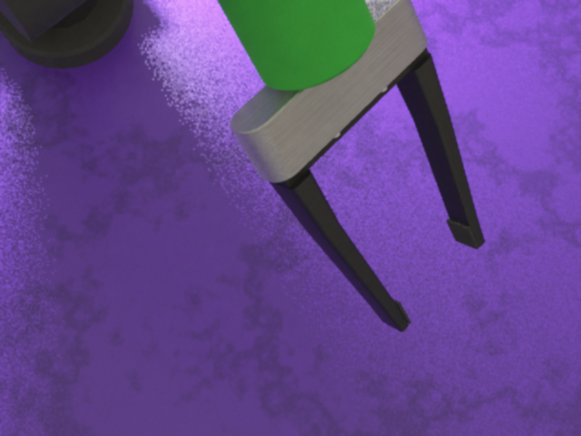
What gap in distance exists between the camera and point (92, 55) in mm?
912

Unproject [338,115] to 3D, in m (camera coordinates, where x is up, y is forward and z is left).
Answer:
(0.047, 0.420, -0.022)

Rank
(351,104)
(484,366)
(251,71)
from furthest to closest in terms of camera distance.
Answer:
(251,71), (484,366), (351,104)

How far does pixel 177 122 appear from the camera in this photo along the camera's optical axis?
2.993 ft

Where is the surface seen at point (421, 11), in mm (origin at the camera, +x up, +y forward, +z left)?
(214, 944, -136)

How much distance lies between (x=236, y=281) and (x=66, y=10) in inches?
11.76

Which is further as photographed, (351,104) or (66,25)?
(66,25)

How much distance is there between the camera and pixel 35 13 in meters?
0.818

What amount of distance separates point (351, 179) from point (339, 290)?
11.1 centimetres

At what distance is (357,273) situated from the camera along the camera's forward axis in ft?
1.518

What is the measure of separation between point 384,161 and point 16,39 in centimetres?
38.2

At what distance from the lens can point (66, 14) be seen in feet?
2.815

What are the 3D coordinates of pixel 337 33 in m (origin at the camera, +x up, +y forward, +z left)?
(0.078, 0.386, -0.020)

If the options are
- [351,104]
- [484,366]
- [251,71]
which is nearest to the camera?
[351,104]

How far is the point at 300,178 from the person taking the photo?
1.386 ft

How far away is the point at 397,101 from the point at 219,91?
0.180 metres

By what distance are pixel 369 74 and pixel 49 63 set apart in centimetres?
56.6

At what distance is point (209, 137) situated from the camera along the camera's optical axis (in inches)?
35.76

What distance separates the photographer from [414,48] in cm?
43.8

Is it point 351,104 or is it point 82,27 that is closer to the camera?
point 351,104

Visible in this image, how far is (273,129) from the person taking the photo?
15.75 inches

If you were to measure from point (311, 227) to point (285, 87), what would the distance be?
0.249 ft

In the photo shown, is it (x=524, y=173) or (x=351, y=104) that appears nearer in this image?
(x=351, y=104)
